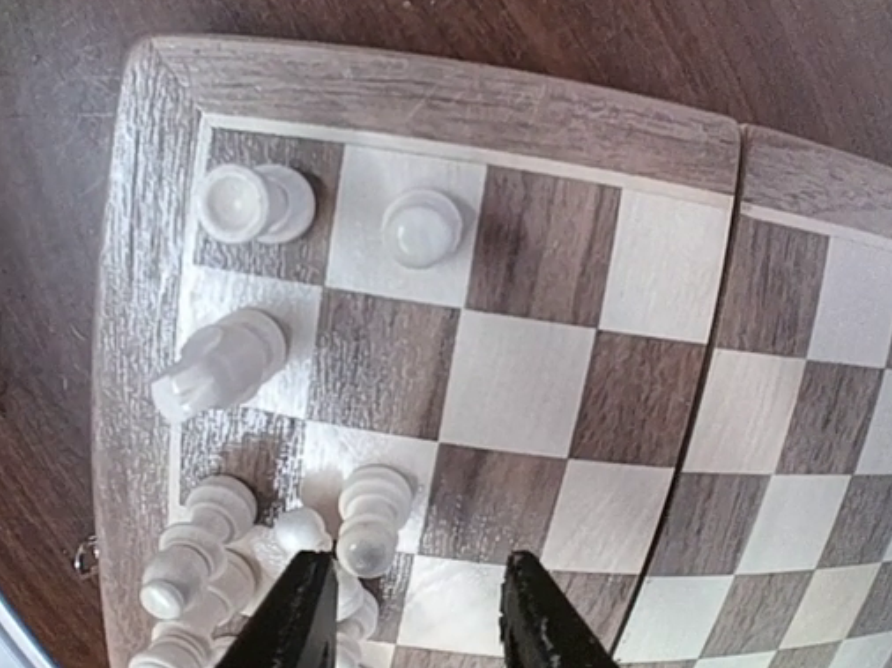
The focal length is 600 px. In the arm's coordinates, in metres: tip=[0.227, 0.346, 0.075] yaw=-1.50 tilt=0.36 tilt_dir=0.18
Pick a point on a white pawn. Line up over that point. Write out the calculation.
White pawn: at (231, 355)
Where the gripper would land: (418, 503)
Gap right in the picture: about -0.031 m
Gap up in the picture: about 0.039 m
Picture right, in the arm's axes = (cos(yaw), sin(yaw)) = (cos(-1.50), sin(-1.50)) = (0.071, -0.997)
Picture up, in the arm's axes = (-sin(yaw), cos(yaw)) = (0.997, 0.071)
Move = gap right * picture right + gap up * picture up = -0.031 * (0.071, -0.997) + 0.039 * (0.997, 0.071) = (0.037, 0.034) m
Goal = tip + move = (0.227, 0.346) + (0.037, 0.034) = (0.264, 0.380) m
Distance to move = sqrt(0.037^2 + 0.034^2) = 0.050 m
Lined up already (within 0.02 m)? 0.050 >= 0.02, so no
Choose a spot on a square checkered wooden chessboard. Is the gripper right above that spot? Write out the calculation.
Square checkered wooden chessboard: at (522, 372)
Where the gripper would land: (418, 503)
Gap right in the picture: about 0.022 m
Gap up in the picture: about 0.029 m
Picture right, in the arm's axes = (cos(yaw), sin(yaw)) = (cos(-1.50), sin(-1.50)) = (0.071, -0.997)
Picture up, in the arm's axes = (-sin(yaw), cos(yaw)) = (0.997, 0.071)
Move = gap right * picture right + gap up * picture up = 0.022 * (0.071, -0.997) + 0.029 * (0.997, 0.071) = (0.030, -0.020) m
Goal = tip + move = (0.227, 0.346) + (0.030, -0.020) = (0.257, 0.326) m
Distance to move = sqrt(0.030^2 + (-0.020)^2) = 0.036 m
Lined up (within 0.02 m)? 0.036 >= 0.02, so no
